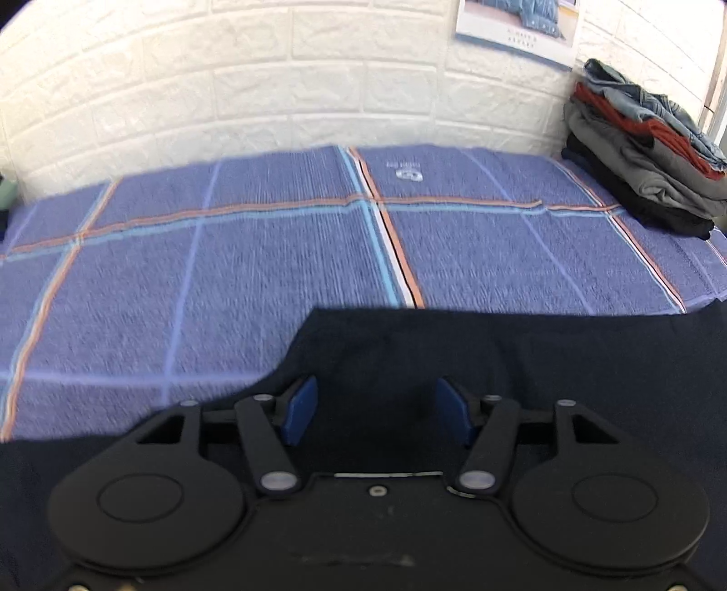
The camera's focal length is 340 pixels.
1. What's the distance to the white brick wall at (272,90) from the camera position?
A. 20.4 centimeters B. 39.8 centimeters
B
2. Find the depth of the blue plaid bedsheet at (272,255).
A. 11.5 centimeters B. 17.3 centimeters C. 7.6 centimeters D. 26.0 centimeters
D
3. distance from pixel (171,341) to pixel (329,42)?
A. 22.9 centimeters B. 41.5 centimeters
B
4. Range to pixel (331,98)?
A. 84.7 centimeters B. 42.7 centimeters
B
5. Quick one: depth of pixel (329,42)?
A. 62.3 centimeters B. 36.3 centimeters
B
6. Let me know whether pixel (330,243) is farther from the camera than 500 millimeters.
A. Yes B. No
B
